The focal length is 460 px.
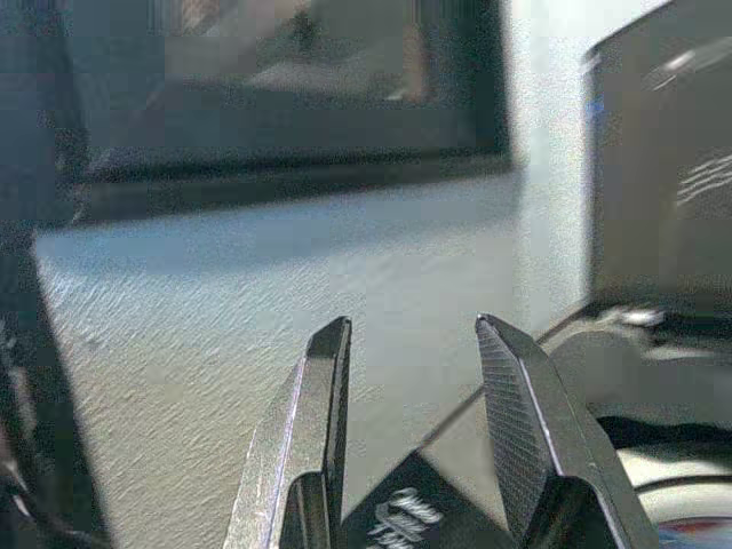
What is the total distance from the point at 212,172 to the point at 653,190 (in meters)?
0.40

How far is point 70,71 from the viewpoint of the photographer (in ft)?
1.07

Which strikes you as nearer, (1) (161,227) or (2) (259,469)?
(2) (259,469)

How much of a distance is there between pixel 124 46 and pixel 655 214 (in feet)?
1.55

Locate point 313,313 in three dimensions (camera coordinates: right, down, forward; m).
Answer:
(-0.051, 0.046, 0.449)

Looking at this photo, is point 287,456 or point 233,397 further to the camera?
point 233,397

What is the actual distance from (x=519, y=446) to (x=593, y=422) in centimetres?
1.3

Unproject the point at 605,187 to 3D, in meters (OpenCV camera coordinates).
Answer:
(0.234, -0.078, 0.448)

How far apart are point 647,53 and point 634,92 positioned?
1.33 inches

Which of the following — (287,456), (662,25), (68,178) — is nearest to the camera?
(287,456)

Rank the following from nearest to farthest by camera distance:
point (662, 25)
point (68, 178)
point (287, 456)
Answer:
point (287, 456) < point (68, 178) < point (662, 25)

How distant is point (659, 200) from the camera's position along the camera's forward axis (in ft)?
1.36

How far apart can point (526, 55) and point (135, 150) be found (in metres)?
0.54

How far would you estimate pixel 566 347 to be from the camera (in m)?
0.40

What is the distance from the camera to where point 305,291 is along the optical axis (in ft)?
1.46

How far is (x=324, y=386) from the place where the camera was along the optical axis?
8.1 centimetres

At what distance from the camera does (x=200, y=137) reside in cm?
38.7

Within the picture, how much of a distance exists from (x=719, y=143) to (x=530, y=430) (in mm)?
425

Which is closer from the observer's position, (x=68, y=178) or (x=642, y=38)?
(x=68, y=178)

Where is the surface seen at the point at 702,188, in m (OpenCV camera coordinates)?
(0.288, -0.067, 0.392)

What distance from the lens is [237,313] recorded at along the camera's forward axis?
402 mm

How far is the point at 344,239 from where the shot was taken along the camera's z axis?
1.575 feet

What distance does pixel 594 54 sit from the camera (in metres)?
0.45
